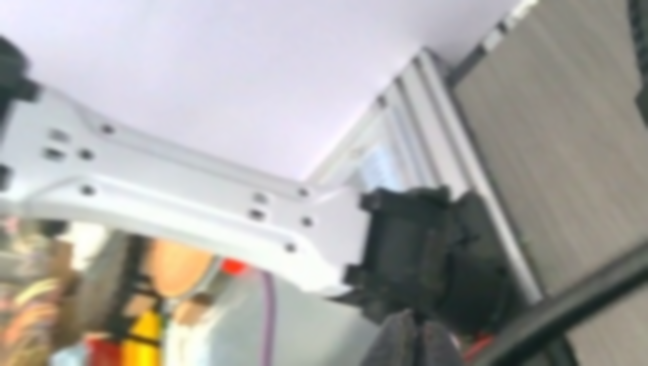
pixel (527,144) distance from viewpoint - 52.2 cm
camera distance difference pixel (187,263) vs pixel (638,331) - 52.1 cm
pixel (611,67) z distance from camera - 47.8 cm
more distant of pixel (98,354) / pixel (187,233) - pixel (98,354)
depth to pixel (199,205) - 37.1 cm
